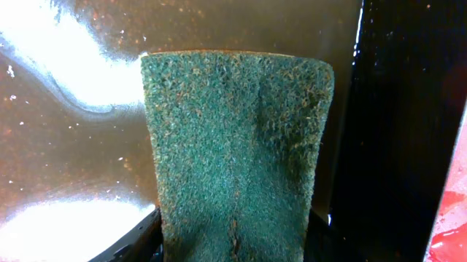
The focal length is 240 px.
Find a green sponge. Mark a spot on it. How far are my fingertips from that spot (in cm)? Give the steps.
Where the fingertips would meet: at (231, 215), depth ≈ 9.5 cm
Green sponge: at (237, 102), depth ≈ 6.4 cm
Forward = object depth − fingertip depth = 6.4 − 9.5 = -3.1 cm
Right of the fingertips ≈ 0.2 cm
Down from the fingertips ≈ -4.1 cm
Distance = √(forward² + right² + down²) = √((-3.1)² + 0.2² + (-4.1)²) = 5.1 cm
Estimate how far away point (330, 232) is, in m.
0.067
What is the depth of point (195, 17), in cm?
8.4
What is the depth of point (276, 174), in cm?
6.9
